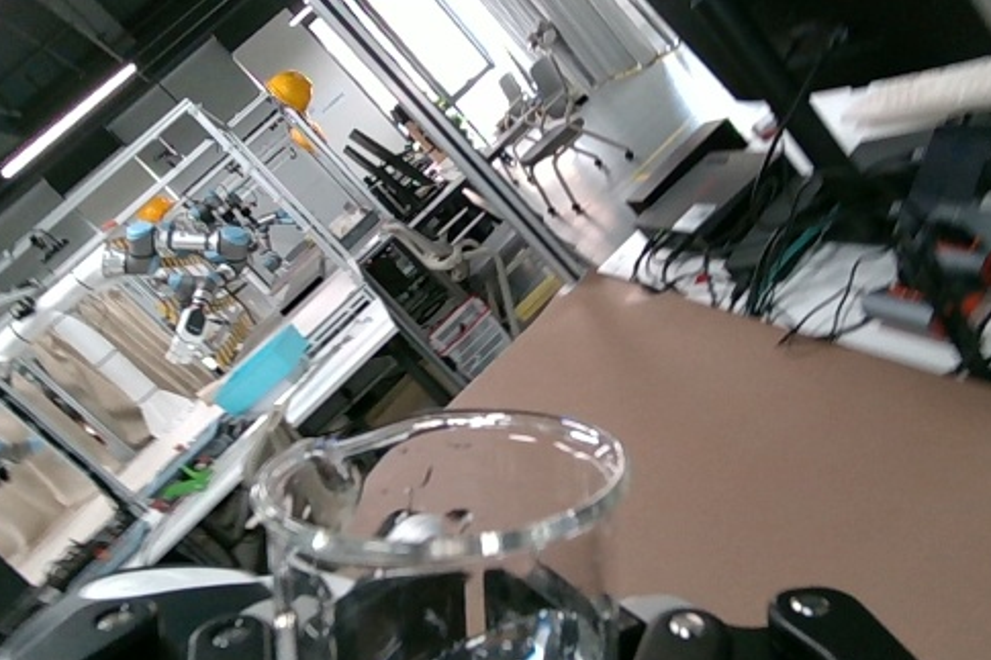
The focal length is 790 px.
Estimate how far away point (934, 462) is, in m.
0.570
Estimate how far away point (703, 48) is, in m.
0.989
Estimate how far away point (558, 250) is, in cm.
142.8
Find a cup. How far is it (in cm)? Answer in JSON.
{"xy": [448, 616], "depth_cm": 9.6}
